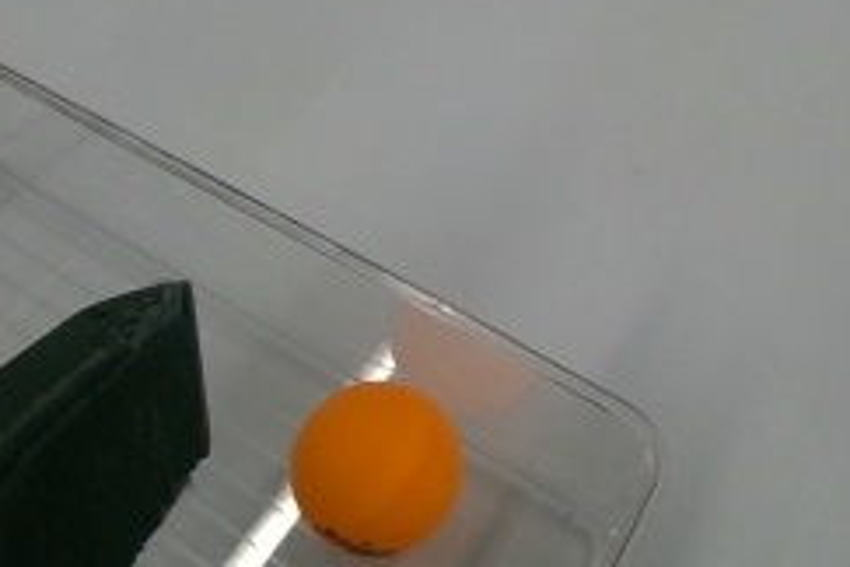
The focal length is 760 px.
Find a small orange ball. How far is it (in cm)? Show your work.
Pixel: (376, 456)
Edge pixels: (376, 383), (376, 554)
Size in the image = 554 - 383 = 171 px
Physical size ≈ 3.8 cm
Distance from the camera = focal length × physical size / size in the image = 760 × 3.8 / 171 = 16.9 cm
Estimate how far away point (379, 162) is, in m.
0.266
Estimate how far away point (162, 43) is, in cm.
30.1
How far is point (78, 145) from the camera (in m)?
0.273
